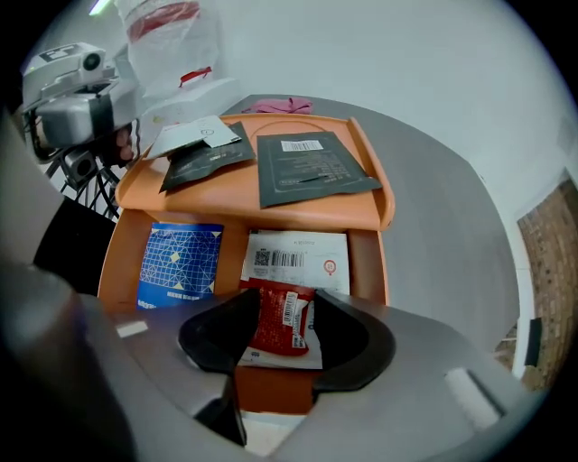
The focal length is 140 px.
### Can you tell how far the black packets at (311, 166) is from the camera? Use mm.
Approx. 95 millimetres

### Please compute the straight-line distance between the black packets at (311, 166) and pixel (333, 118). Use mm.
Approx. 97 millimetres

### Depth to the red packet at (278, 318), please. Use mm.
Approx. 95 millimetres

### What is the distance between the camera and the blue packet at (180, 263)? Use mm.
Approx. 114 millimetres

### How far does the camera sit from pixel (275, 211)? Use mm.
Approx. 80 millimetres

